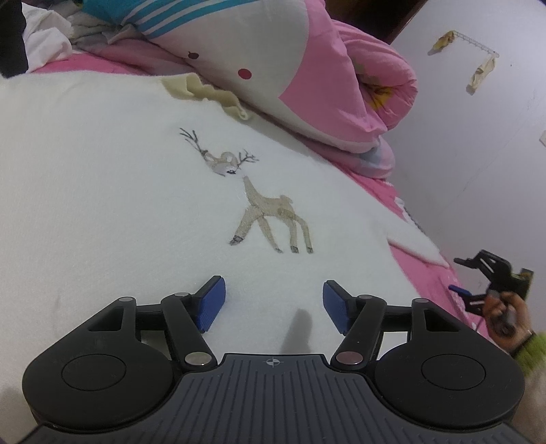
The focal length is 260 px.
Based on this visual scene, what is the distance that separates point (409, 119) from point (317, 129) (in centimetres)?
142.3

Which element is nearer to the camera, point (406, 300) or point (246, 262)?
point (246, 262)

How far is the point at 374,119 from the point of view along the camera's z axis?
0.510 m

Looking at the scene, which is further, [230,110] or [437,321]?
[230,110]

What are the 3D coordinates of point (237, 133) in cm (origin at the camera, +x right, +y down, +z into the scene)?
(-5.3, -12.8, 34.2)

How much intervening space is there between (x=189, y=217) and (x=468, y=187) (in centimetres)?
152.9

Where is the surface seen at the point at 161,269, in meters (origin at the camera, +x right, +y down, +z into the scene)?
(-0.065, 0.025, 0.136)

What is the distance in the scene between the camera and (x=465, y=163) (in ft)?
3.810

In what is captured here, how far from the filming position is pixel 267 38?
0.298 metres

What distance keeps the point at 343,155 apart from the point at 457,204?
1.096m

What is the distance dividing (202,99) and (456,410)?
0.411 metres

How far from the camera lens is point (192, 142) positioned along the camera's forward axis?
0.846ft

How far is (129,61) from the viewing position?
0.320 metres

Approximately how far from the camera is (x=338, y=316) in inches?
4.47

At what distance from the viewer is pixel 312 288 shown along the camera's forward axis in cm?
19.8

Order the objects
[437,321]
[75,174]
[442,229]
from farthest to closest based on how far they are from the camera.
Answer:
[442,229]
[75,174]
[437,321]

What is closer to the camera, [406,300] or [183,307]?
[183,307]

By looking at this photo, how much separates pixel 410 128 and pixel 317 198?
1523 mm

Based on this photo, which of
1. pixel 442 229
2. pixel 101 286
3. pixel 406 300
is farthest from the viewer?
pixel 442 229

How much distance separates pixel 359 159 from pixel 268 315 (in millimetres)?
558

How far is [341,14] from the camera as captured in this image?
1823 millimetres

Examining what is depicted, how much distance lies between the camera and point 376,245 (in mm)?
331

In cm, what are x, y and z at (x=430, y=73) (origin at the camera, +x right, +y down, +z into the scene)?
(107.9, -105.1, 131.0)
